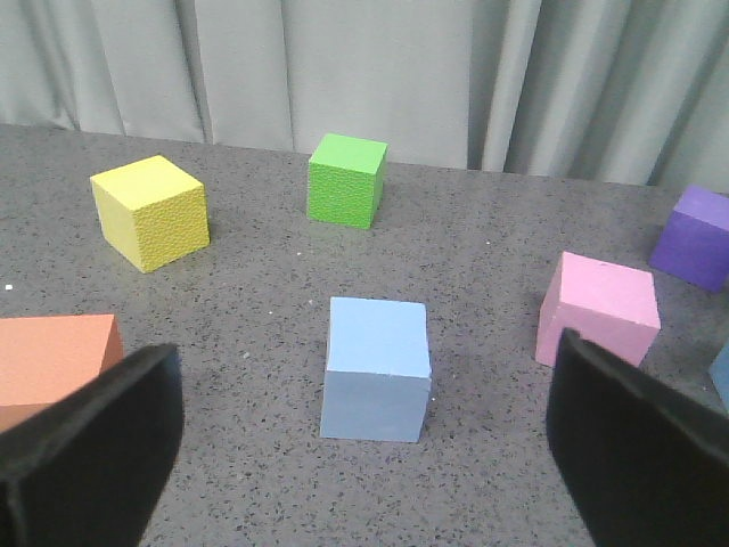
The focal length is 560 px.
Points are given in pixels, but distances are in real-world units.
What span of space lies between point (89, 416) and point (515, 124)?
2.030ft

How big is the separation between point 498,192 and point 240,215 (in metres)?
0.270

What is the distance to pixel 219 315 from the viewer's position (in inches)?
16.26

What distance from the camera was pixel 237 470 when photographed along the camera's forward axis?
31.7 centimetres

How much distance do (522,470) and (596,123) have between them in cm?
44.5

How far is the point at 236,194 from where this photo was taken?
0.546 meters

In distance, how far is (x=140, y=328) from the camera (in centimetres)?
39.6

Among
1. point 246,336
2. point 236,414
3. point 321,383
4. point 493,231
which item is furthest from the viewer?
point 493,231

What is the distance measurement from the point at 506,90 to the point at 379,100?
0.132m

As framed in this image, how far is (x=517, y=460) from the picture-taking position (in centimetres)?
33.8

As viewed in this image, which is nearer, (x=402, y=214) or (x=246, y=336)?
(x=246, y=336)

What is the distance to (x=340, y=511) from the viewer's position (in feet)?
0.997

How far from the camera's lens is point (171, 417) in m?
0.095

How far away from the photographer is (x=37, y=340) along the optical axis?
0.299m

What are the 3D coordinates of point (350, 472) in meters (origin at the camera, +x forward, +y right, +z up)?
(0.322, -0.009, -0.129)

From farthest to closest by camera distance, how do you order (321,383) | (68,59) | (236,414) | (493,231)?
(68,59) → (493,231) → (321,383) → (236,414)

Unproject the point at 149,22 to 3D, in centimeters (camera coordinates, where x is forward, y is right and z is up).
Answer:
(54.2, -20.7, 21.7)

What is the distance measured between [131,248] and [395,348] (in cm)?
23.7

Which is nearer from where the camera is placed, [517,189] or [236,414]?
[236,414]

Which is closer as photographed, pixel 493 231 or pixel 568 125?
pixel 493 231

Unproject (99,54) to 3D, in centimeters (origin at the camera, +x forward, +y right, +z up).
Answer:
(58.0, -27.4, 20.0)

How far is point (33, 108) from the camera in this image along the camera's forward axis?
1.992ft

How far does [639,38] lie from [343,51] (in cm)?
30.6
